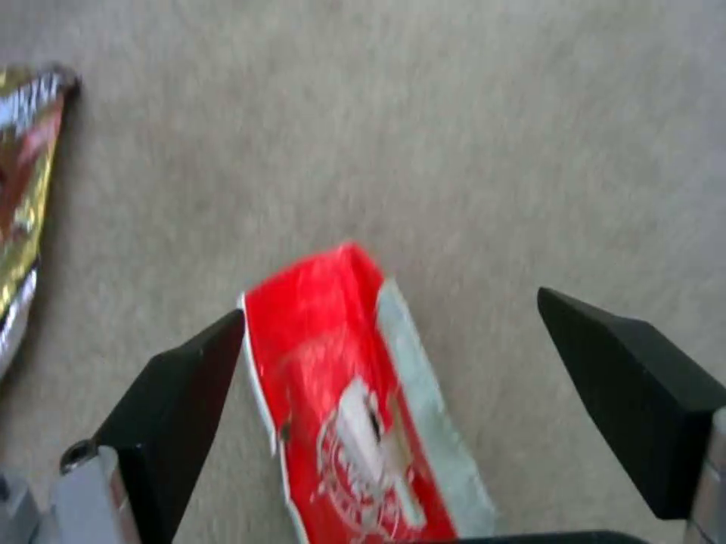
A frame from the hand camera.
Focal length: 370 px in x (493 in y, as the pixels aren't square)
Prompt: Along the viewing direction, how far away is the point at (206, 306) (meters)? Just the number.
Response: 0.21

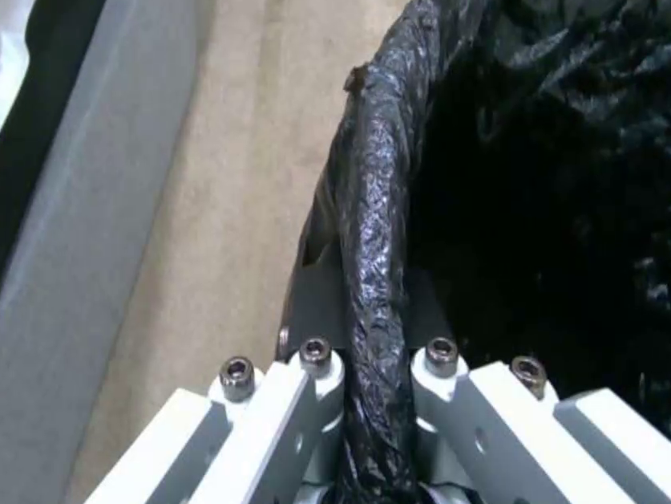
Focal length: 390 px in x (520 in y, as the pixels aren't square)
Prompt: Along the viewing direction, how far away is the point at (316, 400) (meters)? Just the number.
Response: 0.09

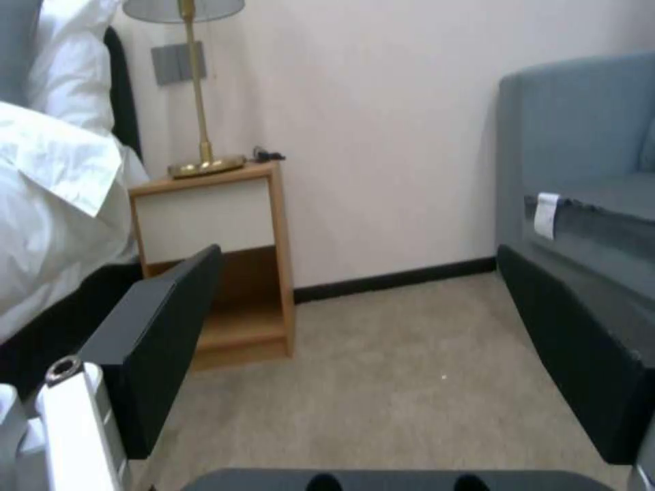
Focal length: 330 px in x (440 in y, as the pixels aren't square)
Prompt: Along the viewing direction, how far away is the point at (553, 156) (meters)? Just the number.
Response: 1.11

